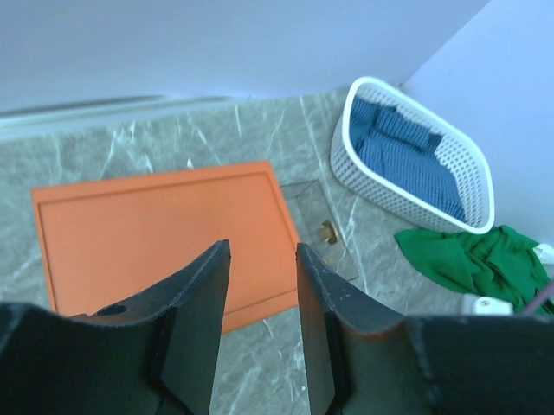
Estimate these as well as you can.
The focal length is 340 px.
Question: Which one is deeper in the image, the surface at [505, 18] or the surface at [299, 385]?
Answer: The surface at [505, 18]

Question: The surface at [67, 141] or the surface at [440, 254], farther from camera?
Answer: The surface at [440, 254]

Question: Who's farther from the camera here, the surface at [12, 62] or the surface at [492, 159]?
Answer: The surface at [492, 159]

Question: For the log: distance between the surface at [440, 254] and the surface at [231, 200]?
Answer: 17.8 inches

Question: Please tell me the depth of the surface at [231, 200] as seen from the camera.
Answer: 13.9 inches

